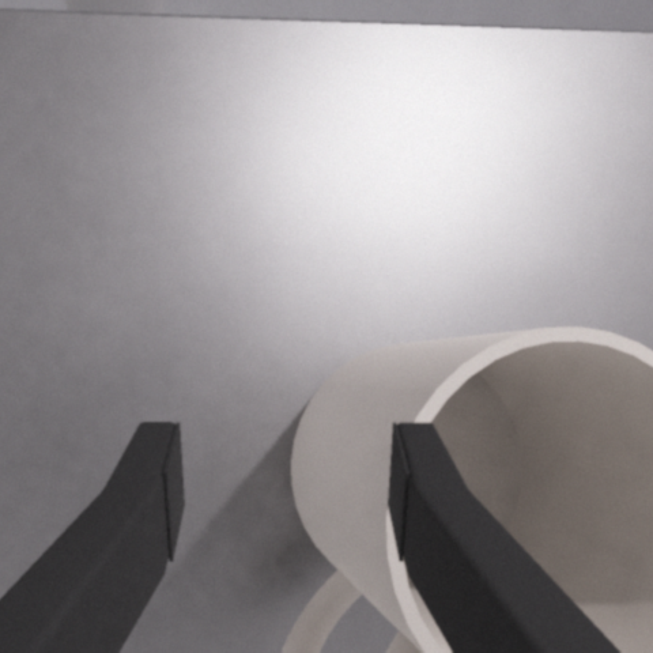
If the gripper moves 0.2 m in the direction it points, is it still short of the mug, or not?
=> Nope.
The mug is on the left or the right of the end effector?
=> Right.
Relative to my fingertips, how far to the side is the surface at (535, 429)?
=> Right: 0.080 m.
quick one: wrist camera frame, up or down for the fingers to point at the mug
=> Down.
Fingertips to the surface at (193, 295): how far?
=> Approx. 0.118 m.
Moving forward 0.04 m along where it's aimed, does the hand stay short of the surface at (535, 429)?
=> Yep.
